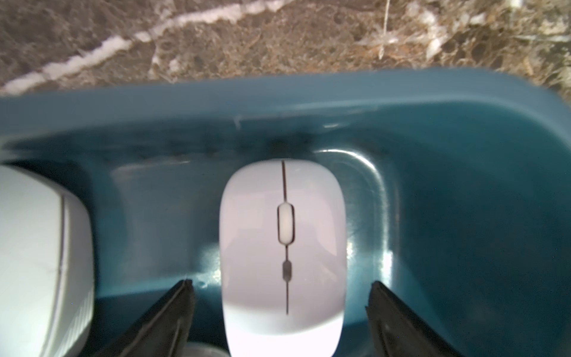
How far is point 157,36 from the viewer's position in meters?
0.085

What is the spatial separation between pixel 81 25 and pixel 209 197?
0.278ft

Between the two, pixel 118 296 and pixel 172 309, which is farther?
pixel 118 296

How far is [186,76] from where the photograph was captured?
89 mm

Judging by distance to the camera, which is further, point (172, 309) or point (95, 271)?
point (95, 271)

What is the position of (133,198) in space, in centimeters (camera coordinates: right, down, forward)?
(-7.0, 0.9, 9.7)

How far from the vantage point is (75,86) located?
0.086 metres

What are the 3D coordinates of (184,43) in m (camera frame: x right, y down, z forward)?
(-0.041, -0.054, 0.086)

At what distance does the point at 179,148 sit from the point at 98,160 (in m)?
0.038

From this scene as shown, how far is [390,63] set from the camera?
3.72 inches

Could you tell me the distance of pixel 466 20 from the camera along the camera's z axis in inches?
3.68

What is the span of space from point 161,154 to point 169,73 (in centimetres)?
3.4

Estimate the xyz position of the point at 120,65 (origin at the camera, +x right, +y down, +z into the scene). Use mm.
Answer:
(-68, -46, 86)

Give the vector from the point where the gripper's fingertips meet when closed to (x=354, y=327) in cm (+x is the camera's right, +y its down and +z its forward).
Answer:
(4.6, 3.5, 2.7)

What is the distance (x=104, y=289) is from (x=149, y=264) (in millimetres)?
27

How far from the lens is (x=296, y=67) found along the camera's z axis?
0.092 metres

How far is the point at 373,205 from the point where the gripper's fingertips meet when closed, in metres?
0.064

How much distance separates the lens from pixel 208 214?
0.100 m

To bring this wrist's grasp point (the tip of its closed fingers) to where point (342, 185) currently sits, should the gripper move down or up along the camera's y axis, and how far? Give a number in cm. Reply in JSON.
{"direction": "up", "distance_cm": 4.7}

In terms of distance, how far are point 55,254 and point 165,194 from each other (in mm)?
44

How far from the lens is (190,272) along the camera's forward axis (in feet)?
0.345

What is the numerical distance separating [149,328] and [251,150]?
0.072 metres

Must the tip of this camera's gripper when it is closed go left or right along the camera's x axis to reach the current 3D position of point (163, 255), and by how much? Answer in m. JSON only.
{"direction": "left", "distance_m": 0.059}

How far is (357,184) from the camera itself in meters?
0.105
